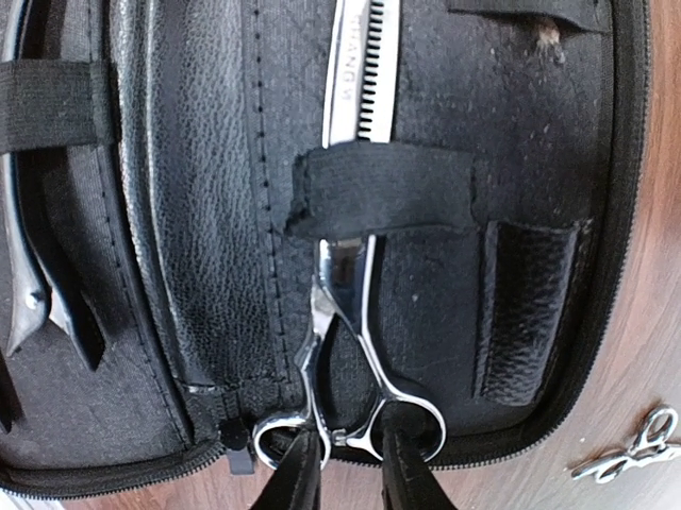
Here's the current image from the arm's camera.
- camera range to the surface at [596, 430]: 0.124 metres
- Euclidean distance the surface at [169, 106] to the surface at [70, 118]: 0.022 metres
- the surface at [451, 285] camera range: 0.083 metres
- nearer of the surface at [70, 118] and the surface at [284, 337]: the surface at [70, 118]
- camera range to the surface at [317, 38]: 0.063 metres
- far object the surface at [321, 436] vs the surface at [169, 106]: the surface at [321, 436]
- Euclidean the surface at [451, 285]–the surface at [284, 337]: 0.042 metres
